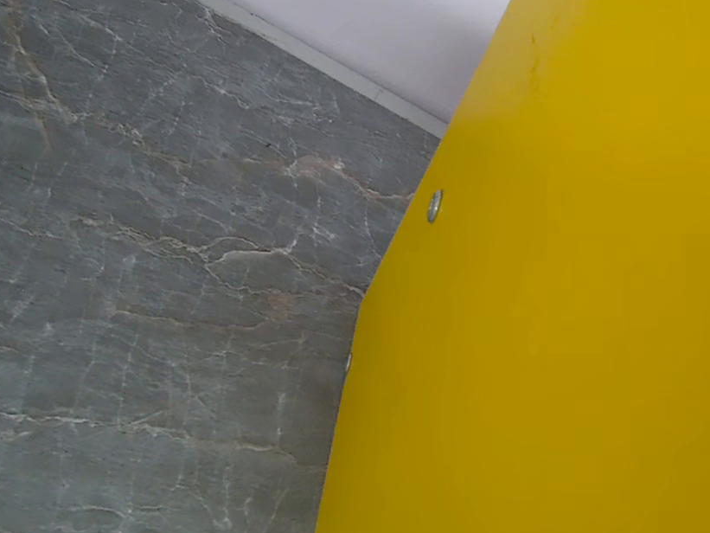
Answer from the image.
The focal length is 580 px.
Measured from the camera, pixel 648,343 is 0.068 m away.
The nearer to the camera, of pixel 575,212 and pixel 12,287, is pixel 575,212.
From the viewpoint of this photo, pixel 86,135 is 0.347 m away.
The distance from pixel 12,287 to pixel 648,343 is 0.293 m.
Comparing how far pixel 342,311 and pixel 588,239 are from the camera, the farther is pixel 342,311.
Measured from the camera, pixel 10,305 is 0.300 m away.
